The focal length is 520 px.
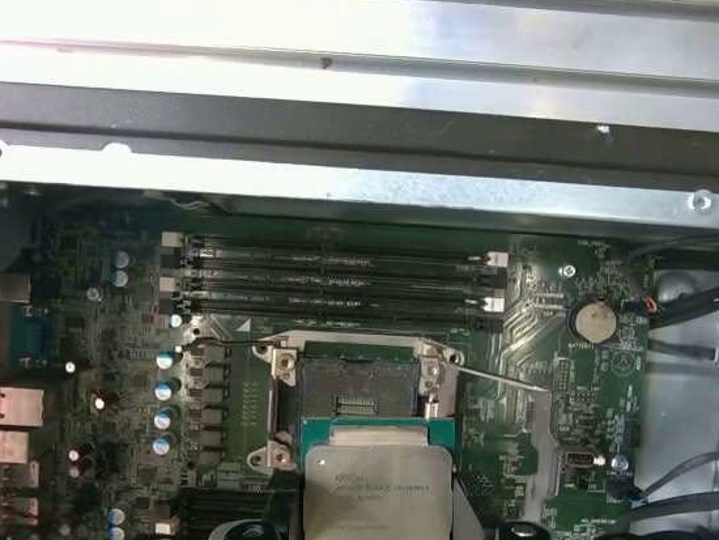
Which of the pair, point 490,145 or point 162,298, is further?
point 162,298

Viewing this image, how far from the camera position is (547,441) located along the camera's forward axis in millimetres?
257

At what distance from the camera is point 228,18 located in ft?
0.873

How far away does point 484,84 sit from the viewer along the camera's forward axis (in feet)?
0.918

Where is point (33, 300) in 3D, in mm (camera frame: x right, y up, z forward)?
(-156, -14, 241)

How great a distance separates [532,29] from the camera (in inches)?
10.91

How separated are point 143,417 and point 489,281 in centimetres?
18.1

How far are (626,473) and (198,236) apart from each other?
0.245 metres

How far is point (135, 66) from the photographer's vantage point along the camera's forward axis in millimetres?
264

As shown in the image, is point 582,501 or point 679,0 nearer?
point 582,501

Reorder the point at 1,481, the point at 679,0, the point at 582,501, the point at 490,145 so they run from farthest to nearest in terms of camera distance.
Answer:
the point at 679,0 → the point at 582,501 → the point at 1,481 → the point at 490,145

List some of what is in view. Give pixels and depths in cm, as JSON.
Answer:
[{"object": "cpu", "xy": [375, 509], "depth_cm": 14.4}, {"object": "open black-framed socket", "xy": [353, 388], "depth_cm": 25.0}]

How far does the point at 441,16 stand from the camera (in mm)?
275

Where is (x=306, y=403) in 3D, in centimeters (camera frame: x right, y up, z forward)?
(-2.6, -6.5, 24.9)

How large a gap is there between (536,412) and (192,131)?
0.728 ft

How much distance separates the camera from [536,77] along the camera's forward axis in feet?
0.917

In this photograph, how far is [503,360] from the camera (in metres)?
0.257

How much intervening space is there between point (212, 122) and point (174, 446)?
200 mm
